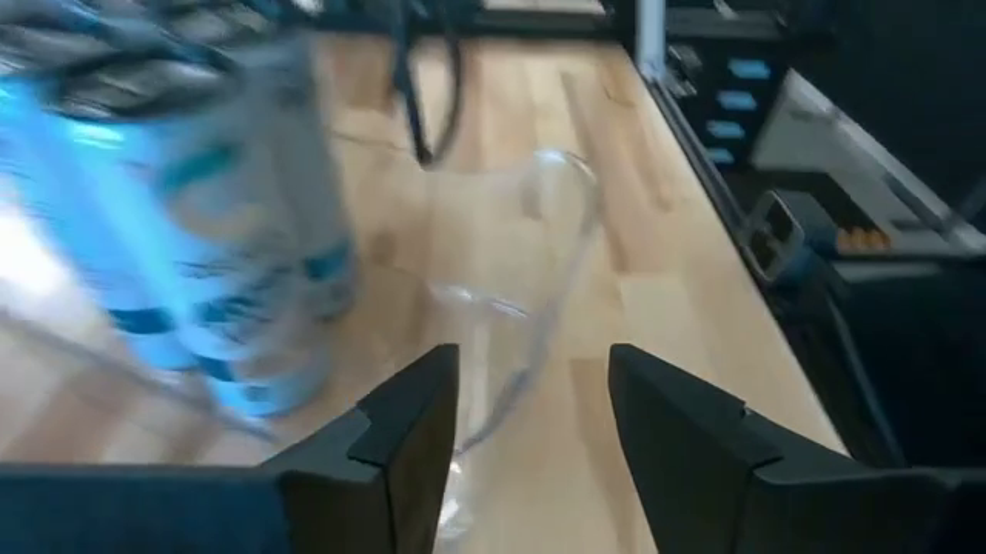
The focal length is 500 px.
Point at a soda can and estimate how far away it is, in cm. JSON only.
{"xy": [151, 108], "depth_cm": 14.5}
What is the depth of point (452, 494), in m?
0.226
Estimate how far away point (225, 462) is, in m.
0.231
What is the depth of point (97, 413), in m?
0.244
